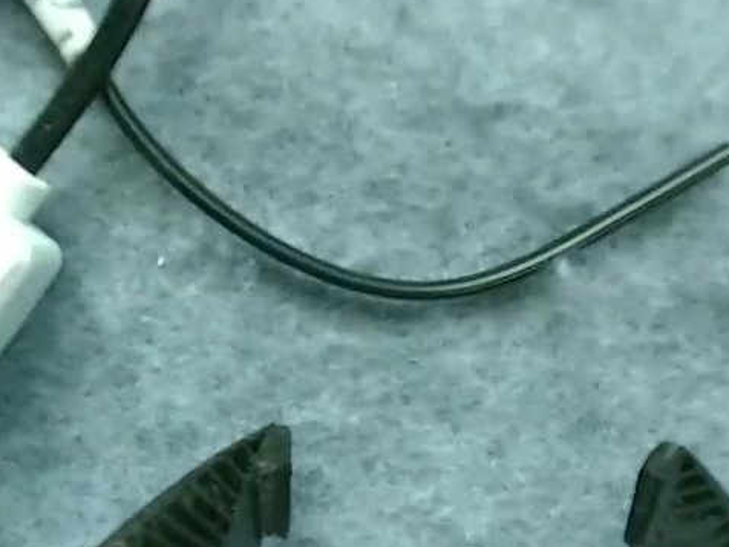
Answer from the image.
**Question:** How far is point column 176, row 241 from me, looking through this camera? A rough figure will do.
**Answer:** 0.12 metres

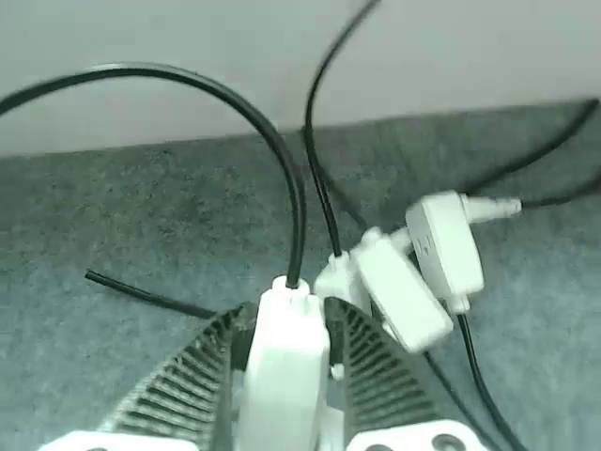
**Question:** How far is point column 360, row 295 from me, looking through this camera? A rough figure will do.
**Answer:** 0.22 metres

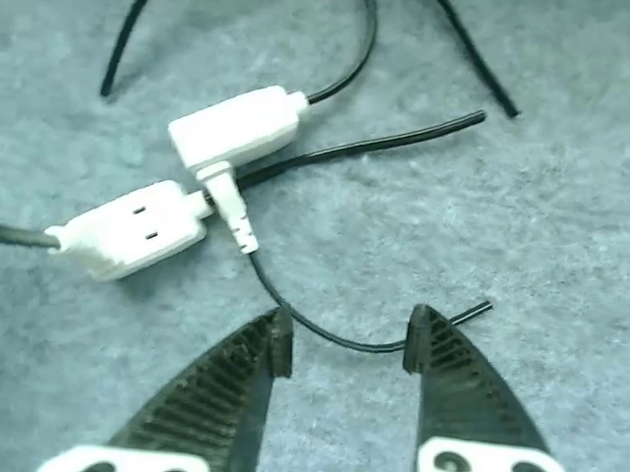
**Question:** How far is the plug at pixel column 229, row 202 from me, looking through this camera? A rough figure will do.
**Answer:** 0.18 metres

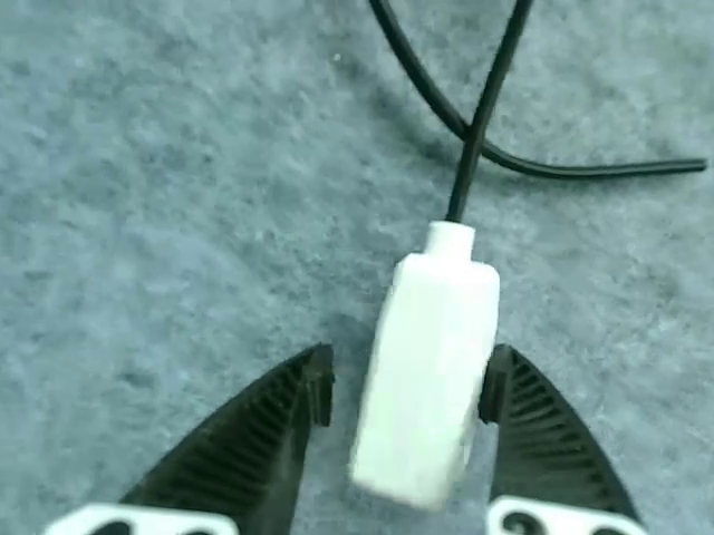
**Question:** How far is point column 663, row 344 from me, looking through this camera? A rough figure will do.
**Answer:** 0.13 metres

